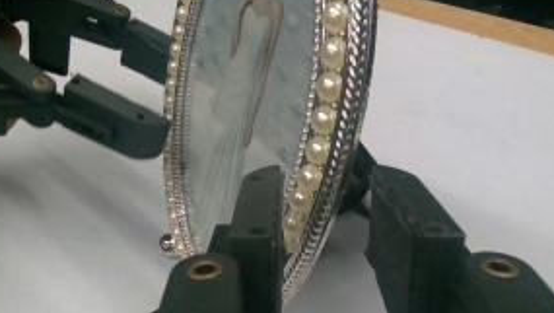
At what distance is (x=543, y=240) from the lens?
0.21 meters

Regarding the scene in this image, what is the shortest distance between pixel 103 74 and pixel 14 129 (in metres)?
0.08

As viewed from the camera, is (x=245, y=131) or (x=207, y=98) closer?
(x=245, y=131)

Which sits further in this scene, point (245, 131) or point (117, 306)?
point (117, 306)

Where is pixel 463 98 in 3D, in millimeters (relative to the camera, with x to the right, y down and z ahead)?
(136, -42, 305)

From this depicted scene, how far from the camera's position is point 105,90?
17.2 centimetres

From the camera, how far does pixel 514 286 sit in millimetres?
62

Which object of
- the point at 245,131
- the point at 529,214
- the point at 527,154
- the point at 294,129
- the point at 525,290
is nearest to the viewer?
the point at 525,290

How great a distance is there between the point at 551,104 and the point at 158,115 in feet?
0.89

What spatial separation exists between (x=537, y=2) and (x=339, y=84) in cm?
174.7

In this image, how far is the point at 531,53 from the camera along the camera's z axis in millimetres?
348

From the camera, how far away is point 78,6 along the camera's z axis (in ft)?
0.64

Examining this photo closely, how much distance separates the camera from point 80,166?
275mm

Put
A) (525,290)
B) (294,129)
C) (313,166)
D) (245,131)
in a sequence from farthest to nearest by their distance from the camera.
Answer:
1. (245,131)
2. (294,129)
3. (313,166)
4. (525,290)

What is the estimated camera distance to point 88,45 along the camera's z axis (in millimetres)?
406

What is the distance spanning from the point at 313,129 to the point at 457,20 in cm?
40.4

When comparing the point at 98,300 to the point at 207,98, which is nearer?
the point at 207,98

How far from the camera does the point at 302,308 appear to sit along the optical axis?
0.19 metres

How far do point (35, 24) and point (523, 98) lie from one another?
308 millimetres

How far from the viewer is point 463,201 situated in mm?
231

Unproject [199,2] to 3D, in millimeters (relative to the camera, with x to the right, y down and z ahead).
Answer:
(-31, -62, 176)

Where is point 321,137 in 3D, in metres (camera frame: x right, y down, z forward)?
(0.010, -0.004, 0.094)

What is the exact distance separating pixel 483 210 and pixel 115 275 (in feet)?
0.64
